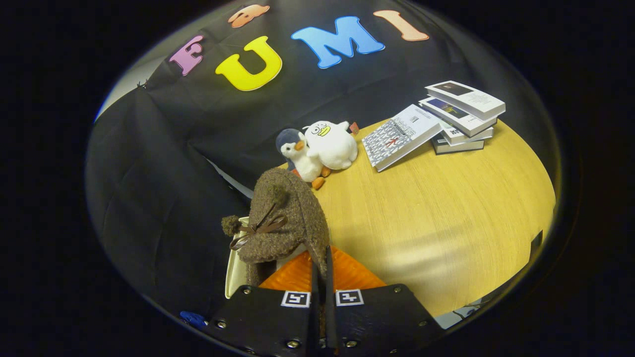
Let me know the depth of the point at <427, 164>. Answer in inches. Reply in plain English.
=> Close to 15.1 inches.
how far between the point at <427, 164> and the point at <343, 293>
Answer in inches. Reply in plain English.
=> About 17.5 inches, straight-line.
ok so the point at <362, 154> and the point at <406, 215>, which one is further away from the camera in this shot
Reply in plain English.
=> The point at <362, 154> is the more distant one.
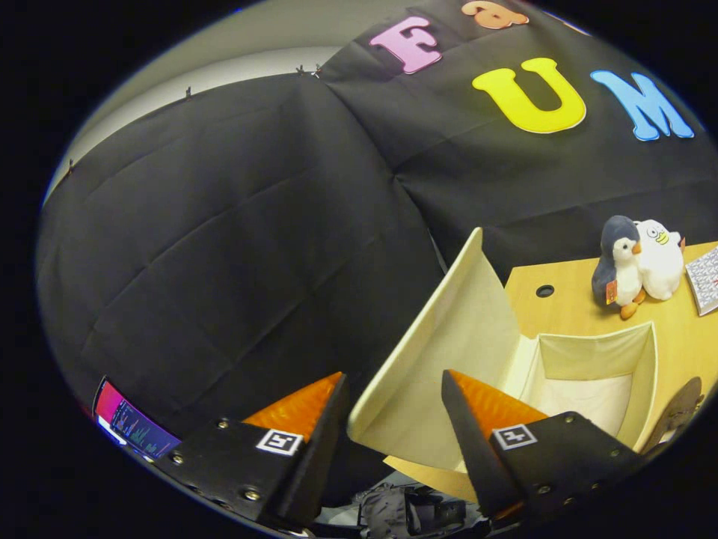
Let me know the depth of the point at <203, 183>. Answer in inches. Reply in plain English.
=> Close to 19.7 inches.
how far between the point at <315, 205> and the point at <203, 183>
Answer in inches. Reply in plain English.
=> About 13.4 inches, straight-line.
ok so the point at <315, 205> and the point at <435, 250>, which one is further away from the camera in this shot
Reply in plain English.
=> The point at <435, 250> is the more distant one.
